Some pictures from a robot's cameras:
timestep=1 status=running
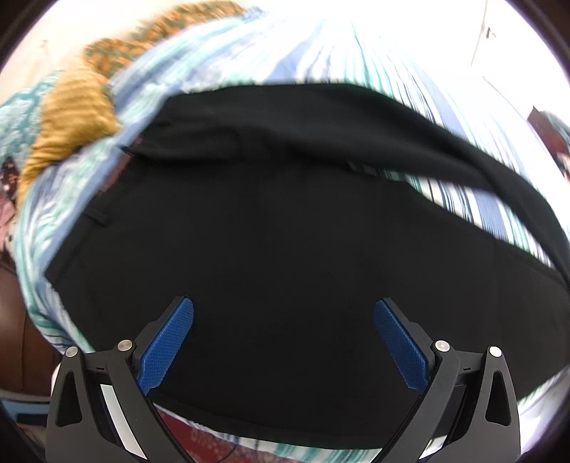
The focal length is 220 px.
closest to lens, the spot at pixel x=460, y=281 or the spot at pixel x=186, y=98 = spot at pixel x=460, y=281
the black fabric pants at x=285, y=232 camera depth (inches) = 6.1
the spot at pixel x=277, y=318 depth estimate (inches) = 4.9
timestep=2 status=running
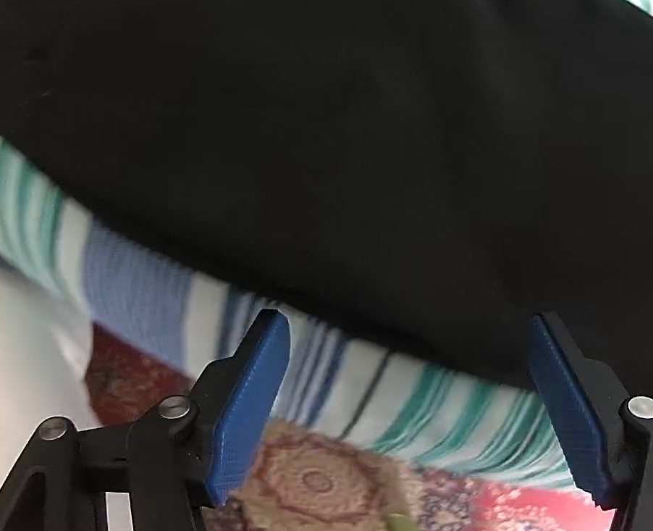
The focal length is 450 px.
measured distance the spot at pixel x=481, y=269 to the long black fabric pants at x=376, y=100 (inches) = 2.9
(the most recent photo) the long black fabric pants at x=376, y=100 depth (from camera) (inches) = 6.1
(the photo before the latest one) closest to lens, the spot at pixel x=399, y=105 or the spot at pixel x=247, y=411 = spot at pixel x=247, y=411
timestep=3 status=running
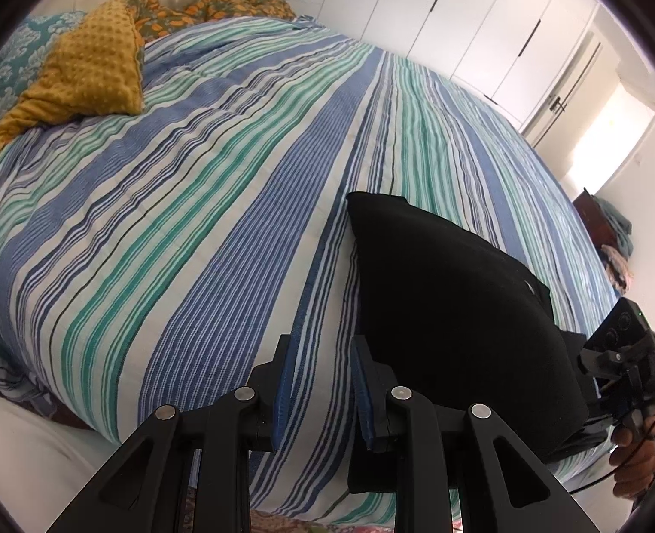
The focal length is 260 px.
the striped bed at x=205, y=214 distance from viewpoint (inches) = 7.6
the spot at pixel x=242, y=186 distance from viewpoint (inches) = 8.9
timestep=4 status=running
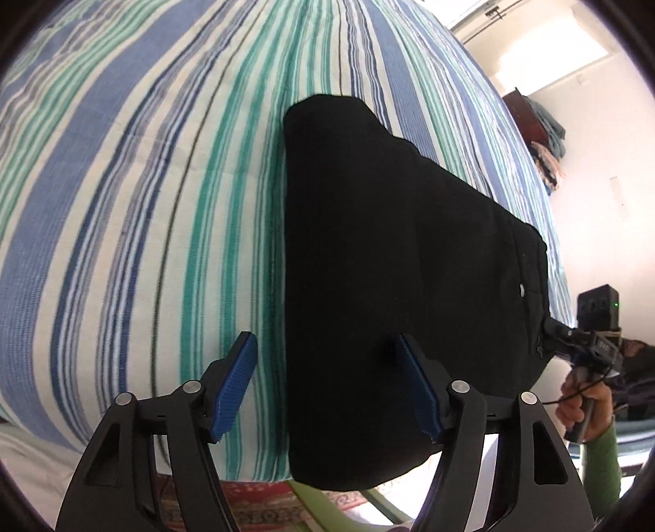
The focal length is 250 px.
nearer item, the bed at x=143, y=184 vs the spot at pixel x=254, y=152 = bed at x=143, y=184
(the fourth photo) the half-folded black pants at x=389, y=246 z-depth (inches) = 5.5
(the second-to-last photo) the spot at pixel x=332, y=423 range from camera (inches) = 5.1
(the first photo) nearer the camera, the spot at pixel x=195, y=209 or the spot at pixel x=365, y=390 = spot at pixel x=365, y=390
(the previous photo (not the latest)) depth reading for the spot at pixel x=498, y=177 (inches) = 18.0
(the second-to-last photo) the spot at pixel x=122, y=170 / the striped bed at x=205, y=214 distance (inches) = 4.7
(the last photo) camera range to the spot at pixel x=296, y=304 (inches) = 5.1
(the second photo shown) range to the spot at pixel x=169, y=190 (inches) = 5.5
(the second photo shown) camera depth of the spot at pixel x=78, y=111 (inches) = 5.6
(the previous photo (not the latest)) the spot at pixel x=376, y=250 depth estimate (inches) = 7.8
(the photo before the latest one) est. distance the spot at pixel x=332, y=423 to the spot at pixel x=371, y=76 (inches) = 31.0
